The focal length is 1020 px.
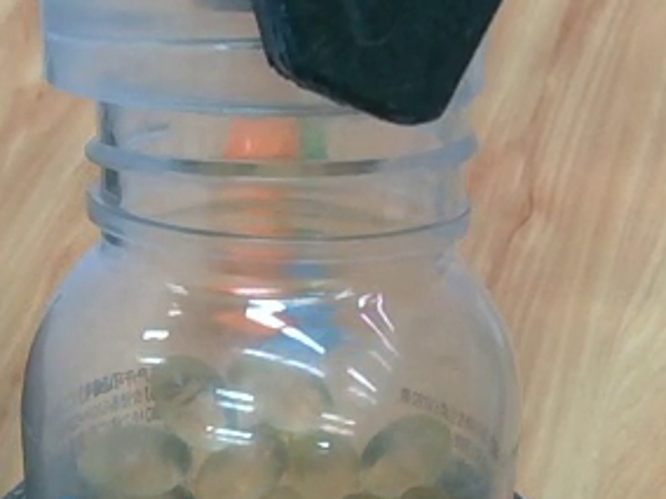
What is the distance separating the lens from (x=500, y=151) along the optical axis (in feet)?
1.509

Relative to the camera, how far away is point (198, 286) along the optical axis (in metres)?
0.084

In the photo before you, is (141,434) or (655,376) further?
(655,376)

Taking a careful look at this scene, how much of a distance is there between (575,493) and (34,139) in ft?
1.092

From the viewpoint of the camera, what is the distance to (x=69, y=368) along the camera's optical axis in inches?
3.50

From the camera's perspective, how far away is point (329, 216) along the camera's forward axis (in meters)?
0.083

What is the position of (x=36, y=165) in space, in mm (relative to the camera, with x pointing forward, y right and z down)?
(520, -152, -42)

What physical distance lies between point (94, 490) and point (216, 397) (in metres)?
0.015

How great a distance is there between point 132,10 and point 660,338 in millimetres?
340

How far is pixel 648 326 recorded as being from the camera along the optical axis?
390 millimetres

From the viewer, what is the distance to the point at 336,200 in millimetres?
83

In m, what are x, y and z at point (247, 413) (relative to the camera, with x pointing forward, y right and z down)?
(0.081, -0.007, 0.013)

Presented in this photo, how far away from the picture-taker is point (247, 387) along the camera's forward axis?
0.268 feet

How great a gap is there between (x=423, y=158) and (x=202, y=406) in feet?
0.088

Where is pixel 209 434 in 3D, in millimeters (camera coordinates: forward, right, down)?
(82, -10, 15)

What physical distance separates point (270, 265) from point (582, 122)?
0.398 metres

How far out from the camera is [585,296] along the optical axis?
1.325 feet

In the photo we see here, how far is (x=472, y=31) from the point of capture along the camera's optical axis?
7.1 centimetres
